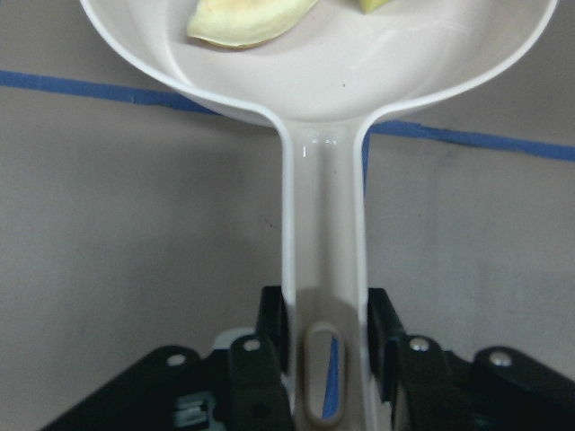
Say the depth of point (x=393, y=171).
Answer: 26.7cm
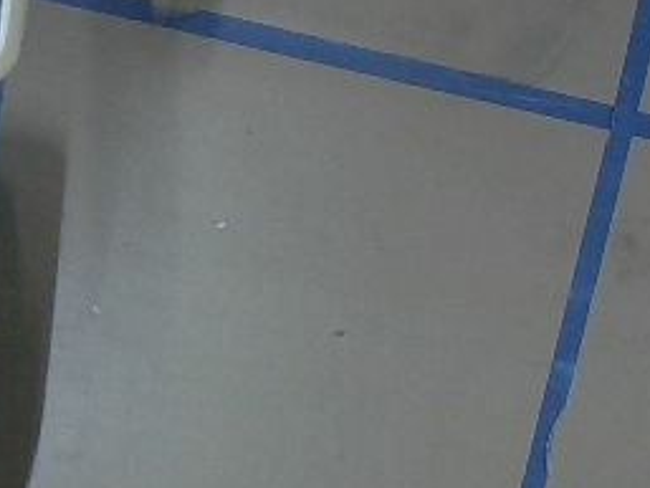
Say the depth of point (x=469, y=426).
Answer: 47.5cm
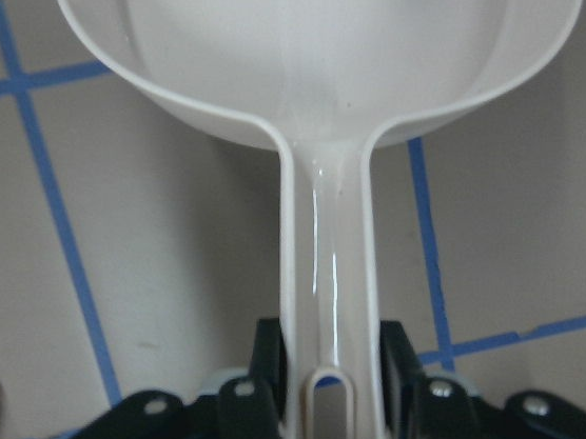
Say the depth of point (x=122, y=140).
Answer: 30.4cm
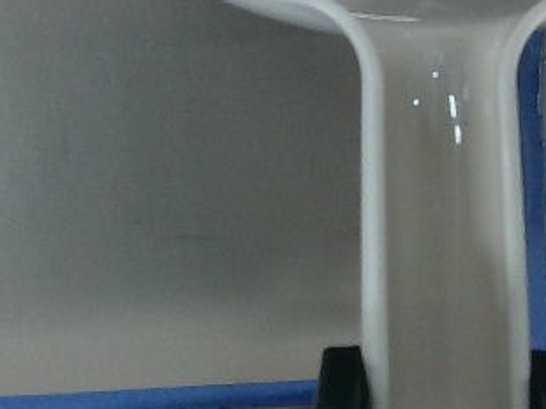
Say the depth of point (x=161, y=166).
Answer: 26.6cm
